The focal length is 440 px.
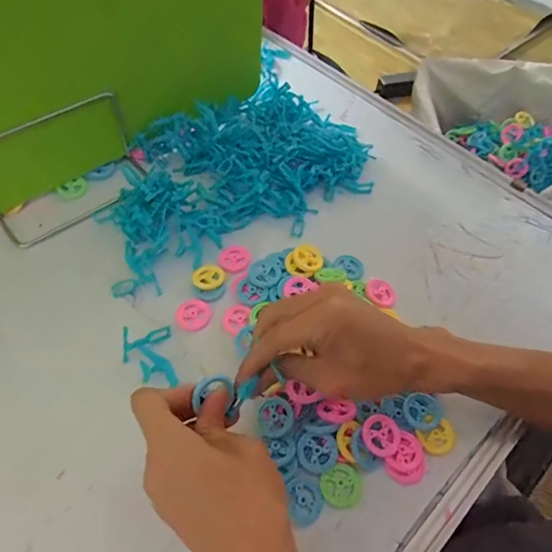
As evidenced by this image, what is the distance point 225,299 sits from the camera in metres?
0.403

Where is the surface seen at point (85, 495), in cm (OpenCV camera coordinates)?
(-13.5, 15.5, 31.0)

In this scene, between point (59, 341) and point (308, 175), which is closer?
point (59, 341)

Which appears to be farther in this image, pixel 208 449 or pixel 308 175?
pixel 308 175

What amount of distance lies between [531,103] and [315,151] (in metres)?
0.489

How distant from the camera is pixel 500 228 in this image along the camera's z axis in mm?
477

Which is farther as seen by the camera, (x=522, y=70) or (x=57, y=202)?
(x=522, y=70)

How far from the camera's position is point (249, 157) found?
0.480 meters

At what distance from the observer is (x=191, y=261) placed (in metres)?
0.414

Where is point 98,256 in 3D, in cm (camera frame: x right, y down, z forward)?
(-16.8, -1.9, 41.7)

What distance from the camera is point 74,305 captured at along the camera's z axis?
15.39 inches

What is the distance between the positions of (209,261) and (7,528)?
0.821 feet

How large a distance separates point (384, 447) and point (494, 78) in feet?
2.168

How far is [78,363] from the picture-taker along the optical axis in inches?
14.12

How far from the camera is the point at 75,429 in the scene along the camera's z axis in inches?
12.95

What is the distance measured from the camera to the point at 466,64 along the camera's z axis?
2.327 ft

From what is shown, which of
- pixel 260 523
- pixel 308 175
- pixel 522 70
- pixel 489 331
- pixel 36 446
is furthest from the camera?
pixel 522 70

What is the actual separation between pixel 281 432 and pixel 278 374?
0.068 m

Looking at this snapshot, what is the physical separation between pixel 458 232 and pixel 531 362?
0.197m

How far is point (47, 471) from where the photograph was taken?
1.031ft

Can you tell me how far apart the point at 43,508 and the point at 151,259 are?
20.9 cm

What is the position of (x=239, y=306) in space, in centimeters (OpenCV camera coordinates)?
(-3.2, 2.7, 39.4)

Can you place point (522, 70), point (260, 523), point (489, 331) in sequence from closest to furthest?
point (260, 523) → point (489, 331) → point (522, 70)
